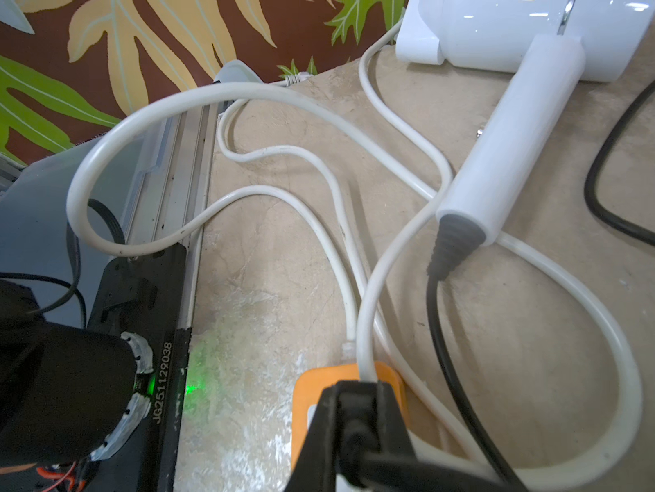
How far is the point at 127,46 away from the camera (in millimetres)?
302

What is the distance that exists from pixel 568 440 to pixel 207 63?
0.420m

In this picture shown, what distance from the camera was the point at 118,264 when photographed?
0.757 feet

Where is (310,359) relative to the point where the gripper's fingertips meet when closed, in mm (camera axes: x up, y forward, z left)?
(-12, 68, 18)

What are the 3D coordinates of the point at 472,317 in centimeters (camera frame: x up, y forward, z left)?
(-3.6, 14.3, -7.9)

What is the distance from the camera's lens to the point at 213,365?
0.597 ft

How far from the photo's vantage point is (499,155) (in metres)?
0.137

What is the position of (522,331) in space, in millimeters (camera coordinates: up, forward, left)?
(-40, 132, -100)

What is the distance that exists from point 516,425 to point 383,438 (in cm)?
9.2

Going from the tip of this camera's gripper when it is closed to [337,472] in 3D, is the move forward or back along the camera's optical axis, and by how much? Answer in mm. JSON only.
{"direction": "back", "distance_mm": 23}

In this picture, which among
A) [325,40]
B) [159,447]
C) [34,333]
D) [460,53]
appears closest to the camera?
[34,333]

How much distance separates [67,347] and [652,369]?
27.4 centimetres

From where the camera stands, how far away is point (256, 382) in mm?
168

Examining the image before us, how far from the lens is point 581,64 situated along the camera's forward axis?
0.499 ft

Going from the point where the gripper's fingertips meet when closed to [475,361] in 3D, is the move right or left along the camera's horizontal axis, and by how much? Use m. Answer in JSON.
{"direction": "right", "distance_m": 0.066}

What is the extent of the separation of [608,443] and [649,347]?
49mm

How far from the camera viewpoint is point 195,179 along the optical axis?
0.273 meters

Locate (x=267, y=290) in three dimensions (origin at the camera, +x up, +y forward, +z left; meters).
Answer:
(-0.029, 0.193, 0.040)

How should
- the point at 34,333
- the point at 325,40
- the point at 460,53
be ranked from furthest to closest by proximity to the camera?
the point at 325,40
the point at 460,53
the point at 34,333

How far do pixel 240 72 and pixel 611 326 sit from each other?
0.392 metres

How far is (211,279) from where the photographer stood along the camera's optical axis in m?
0.213

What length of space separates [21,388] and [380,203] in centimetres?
20.0

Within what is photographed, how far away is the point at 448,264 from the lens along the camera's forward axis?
135mm

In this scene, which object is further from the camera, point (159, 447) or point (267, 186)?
point (267, 186)

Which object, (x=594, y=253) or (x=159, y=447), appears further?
(x=159, y=447)

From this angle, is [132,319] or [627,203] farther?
[132,319]

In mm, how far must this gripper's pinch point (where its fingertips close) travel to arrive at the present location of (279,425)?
79
